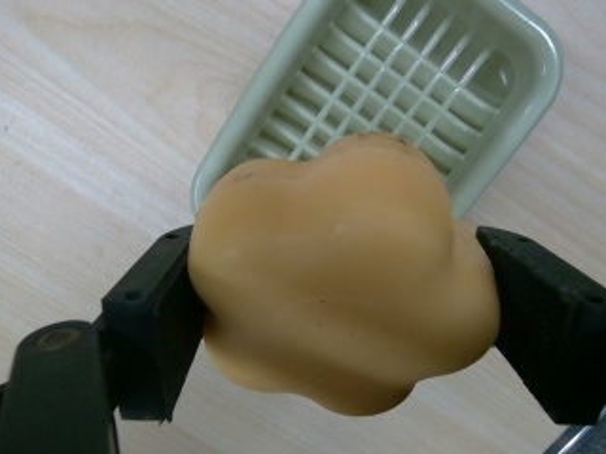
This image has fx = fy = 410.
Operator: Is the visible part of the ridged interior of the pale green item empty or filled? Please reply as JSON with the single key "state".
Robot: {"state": "empty"}
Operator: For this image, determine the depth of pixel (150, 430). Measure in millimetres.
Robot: 207 mm
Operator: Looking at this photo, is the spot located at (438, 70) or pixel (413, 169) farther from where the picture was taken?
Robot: the spot located at (438, 70)
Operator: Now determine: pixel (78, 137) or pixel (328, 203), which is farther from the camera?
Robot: pixel (78, 137)
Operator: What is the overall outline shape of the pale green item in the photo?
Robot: It is roughly rectangular with rounded corners.
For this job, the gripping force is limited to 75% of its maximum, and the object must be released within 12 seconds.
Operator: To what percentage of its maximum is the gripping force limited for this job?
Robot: 75% of its maximum
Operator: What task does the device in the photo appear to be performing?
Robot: The gripper appears to be picking up or placing a lumpy tan object beside or over a pale green dish.
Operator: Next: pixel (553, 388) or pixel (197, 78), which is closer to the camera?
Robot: pixel (553, 388)
